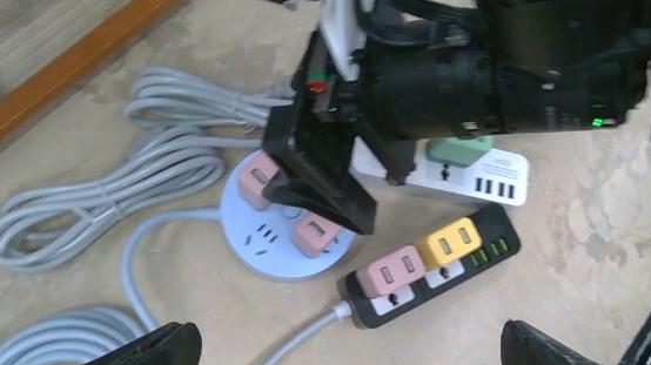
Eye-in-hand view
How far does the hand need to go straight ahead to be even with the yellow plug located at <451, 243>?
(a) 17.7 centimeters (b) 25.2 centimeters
a
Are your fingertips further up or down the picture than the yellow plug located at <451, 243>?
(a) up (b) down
b
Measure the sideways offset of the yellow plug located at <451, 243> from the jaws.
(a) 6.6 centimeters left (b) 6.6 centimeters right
b
